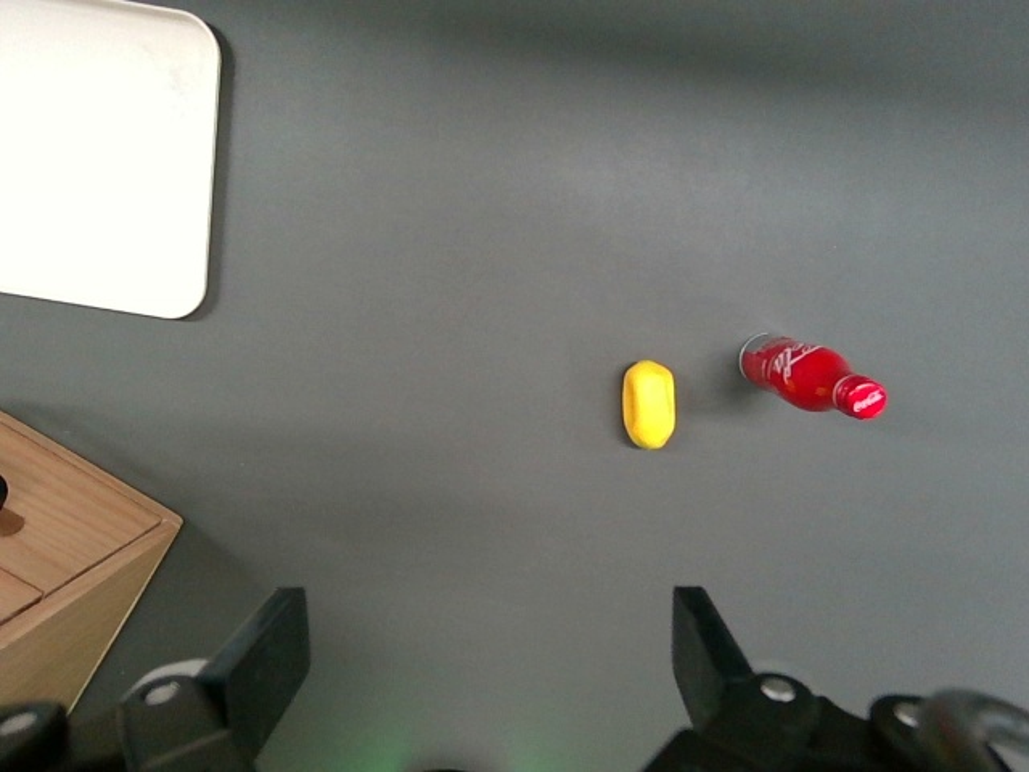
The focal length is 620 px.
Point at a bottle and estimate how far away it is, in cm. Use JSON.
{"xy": [809, 375], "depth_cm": 46.0}
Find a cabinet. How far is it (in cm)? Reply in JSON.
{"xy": [65, 563], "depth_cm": 48.7}
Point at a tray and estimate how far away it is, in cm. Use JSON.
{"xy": [111, 179], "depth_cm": 55.9}
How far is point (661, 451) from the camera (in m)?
0.606
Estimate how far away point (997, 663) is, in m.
0.650
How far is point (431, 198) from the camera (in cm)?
56.3
